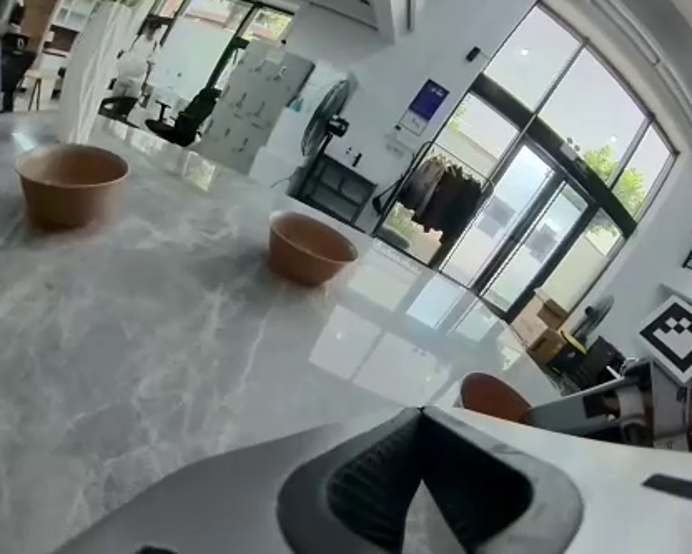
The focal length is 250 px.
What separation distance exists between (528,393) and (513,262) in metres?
3.710

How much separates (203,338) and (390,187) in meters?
3.142

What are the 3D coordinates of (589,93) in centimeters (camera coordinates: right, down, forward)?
(329.6, -283.3, 210.0)

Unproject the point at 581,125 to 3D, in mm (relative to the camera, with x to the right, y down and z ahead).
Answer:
(3194, -2315, 2299)

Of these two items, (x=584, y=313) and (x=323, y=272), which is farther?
(x=584, y=313)

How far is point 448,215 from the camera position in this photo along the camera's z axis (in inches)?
107.85

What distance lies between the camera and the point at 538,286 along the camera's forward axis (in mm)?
3250

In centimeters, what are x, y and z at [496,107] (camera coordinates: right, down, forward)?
(182.0, -229.5, 255.9)

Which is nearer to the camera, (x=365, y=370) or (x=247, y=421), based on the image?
(x=247, y=421)

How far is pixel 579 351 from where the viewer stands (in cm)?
255.6

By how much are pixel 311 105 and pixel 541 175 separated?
3170 millimetres

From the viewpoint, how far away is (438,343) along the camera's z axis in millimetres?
333

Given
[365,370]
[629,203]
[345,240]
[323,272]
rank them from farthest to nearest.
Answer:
[629,203]
[345,240]
[323,272]
[365,370]

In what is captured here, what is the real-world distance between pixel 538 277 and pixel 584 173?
178.9 centimetres

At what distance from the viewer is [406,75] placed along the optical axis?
2548 millimetres

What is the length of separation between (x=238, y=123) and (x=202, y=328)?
3.360m

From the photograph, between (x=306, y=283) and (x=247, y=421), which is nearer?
(x=247, y=421)

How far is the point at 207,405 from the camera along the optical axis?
145mm

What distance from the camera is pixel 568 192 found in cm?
269.2

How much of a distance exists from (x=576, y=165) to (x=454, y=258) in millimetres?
2349

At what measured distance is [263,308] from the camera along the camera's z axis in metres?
0.244

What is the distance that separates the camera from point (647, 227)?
2.161 metres

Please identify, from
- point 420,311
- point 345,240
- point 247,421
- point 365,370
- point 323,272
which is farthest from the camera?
point 420,311
